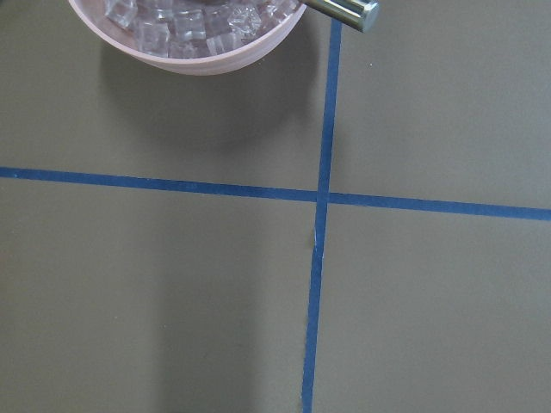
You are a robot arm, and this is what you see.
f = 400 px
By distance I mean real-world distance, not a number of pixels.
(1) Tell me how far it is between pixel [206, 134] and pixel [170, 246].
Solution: 109 millimeters.
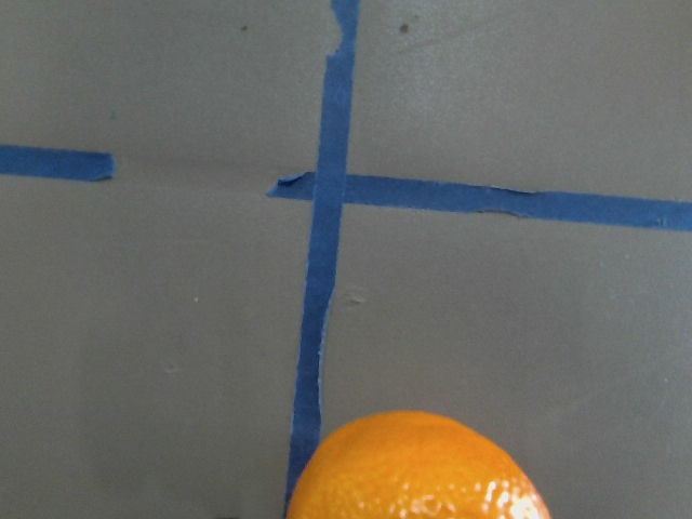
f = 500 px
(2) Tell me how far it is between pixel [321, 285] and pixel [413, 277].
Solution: 31 millimeters.
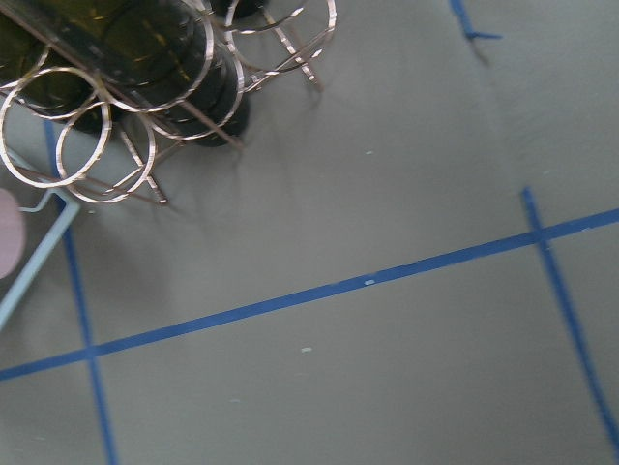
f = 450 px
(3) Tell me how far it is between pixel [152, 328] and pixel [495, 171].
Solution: 323 millimeters.
